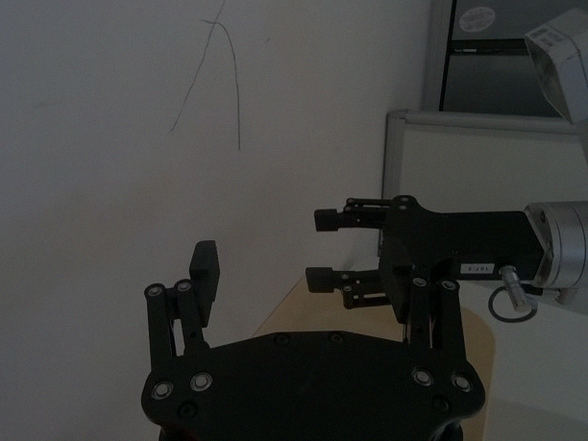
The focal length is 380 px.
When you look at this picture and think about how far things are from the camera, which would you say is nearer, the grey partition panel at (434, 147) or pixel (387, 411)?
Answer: pixel (387, 411)
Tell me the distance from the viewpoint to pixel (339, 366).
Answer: 0.118 meters
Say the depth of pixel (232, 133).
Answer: 0.320 meters
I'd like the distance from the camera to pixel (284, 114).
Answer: 0.380 meters
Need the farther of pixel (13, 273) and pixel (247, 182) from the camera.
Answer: pixel (247, 182)
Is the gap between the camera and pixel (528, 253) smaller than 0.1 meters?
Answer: no
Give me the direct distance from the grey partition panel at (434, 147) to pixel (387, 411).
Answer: 0.638 meters
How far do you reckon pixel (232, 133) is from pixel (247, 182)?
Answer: 0.055 meters
